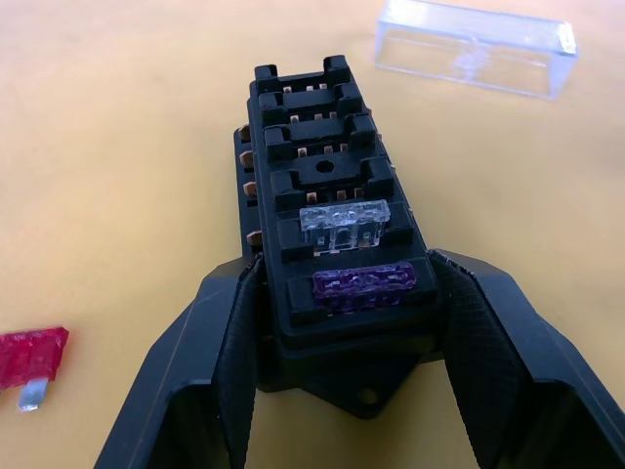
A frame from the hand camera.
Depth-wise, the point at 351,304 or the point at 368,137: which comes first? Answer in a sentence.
In this photo, of the point at 351,304 and the point at 368,137, the one closer to the camera is the point at 351,304.
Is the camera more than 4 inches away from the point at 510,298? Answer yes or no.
no
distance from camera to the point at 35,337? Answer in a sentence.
The point at 35,337 appears at a camera distance of 4.0 inches.
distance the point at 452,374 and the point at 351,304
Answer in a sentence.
Measured point to point, the point at 452,374 and the point at 351,304 are 1.1 inches apart.
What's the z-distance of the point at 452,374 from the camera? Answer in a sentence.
The distance between the lens and the point at 452,374 is 3.2 inches.
